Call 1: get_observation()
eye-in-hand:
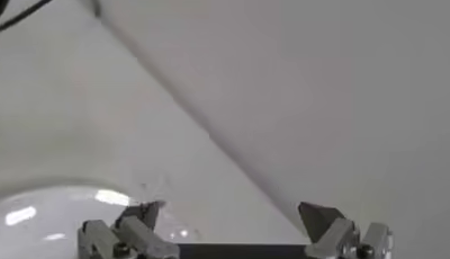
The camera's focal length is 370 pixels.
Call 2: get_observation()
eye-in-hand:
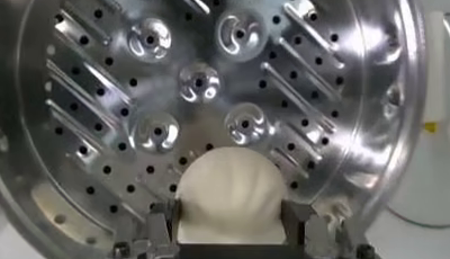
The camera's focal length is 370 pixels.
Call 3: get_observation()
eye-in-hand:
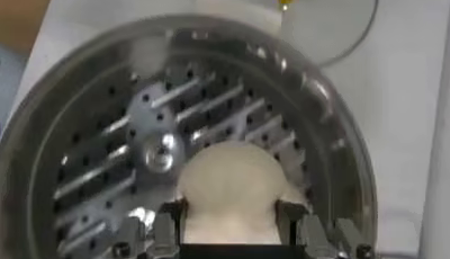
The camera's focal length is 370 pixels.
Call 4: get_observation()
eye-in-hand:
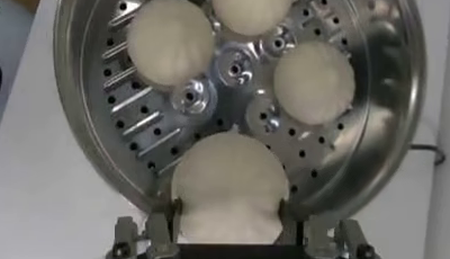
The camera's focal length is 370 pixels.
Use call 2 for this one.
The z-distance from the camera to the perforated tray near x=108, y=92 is 300 mm.
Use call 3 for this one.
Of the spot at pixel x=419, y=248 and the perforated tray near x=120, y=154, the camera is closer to the perforated tray near x=120, y=154.
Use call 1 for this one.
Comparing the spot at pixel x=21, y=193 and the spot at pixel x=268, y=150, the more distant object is the spot at pixel x=268, y=150.
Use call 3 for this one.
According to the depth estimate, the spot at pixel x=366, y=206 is 302 mm from the camera.
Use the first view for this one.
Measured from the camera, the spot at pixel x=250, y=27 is 490 mm away.
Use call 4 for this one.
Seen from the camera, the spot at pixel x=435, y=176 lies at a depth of 557 mm.
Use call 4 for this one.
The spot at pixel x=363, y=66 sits 376 mm from the camera.
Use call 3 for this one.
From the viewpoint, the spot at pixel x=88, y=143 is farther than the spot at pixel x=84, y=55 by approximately 47 mm.
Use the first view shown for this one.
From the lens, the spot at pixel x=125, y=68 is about 495 mm away.
